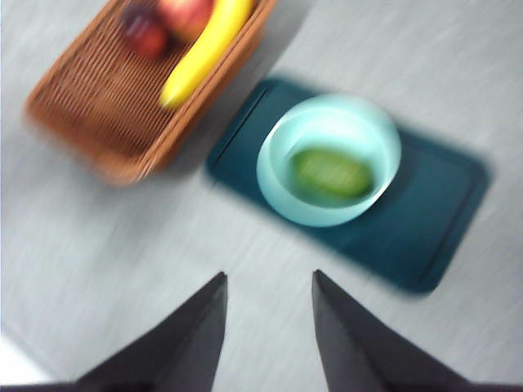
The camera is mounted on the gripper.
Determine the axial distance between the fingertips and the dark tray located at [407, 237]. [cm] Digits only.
21.0
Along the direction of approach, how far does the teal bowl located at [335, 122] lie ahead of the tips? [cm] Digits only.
25.9
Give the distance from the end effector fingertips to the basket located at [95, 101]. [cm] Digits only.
42.5
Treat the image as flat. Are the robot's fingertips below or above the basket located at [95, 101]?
below
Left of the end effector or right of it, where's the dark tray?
right
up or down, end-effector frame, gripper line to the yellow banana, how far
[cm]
10.7 up
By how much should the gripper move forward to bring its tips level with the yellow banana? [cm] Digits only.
34.3
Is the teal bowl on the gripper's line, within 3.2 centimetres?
no
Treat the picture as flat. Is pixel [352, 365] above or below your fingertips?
below
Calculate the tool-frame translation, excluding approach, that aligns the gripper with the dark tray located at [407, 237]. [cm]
13.3 right, 9.4 down
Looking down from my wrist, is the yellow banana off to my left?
yes
